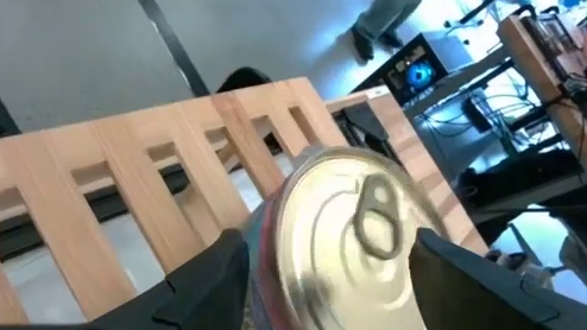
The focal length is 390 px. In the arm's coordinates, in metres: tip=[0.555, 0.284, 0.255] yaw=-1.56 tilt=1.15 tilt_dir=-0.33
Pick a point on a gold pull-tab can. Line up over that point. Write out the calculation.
Gold pull-tab can: at (348, 262)
Going straight down, the gripper lands at: (327, 249)
Error right in the image ≈ 0.008 m
Error up in the image ≈ -0.002 m
Image right, in the arm's axes = (cos(yaw), sin(yaw)) = (cos(-1.56), sin(-1.56)) = (0.011, -1.000)
Image up, in the arm's axes = (-sin(yaw), cos(yaw)) = (1.000, 0.011)
Move = error right * image right + error up * image up = 0.008 * (0.011, -1.000) + (-0.002) * (1.000, 0.011) = (-0.002, -0.008) m
New position = tip + move = (0.555, 0.284) + (-0.002, -0.008) = (0.553, 0.276) m
Distance to move = sqrt((-0.002)^2 + (-0.008)^2) = 0.008 m
Lined up before the move (within 0.02 m)? 0.008 < 0.02, so yes
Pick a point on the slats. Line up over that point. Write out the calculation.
Slats: at (68, 213)
Going straight down, the gripper lands at: (327, 249)
Error right in the image ≈ -0.064 m
Error up in the image ≈ 0.013 m
Image right, in the arm's axes = (cos(yaw), sin(yaw)) = (cos(-1.56), sin(-1.56)) = (0.011, -1.000)
Image up, in the arm's axes = (-sin(yaw), cos(yaw)) = (1.000, 0.011)
Move = error right * image right + error up * image up = -0.064 * (0.011, -1.000) + 0.013 * (1.000, 0.011) = (0.012, 0.064) m
New position = tip + move = (0.555, 0.284) + (0.012, 0.064) = (0.567, 0.348) m
Distance to move = sqrt(0.012^2 + 0.064^2) = 0.065 m
Lined up before the move (within 0.02 m)? 0.065 >= 0.02, so no
